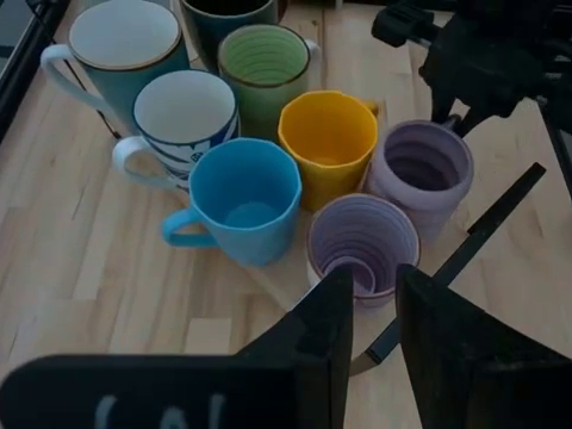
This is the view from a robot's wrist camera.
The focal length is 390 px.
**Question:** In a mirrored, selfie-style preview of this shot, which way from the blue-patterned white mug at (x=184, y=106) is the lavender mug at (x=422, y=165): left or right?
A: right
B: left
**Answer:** B

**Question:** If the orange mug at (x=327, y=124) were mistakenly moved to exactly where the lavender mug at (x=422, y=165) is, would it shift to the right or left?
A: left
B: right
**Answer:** B

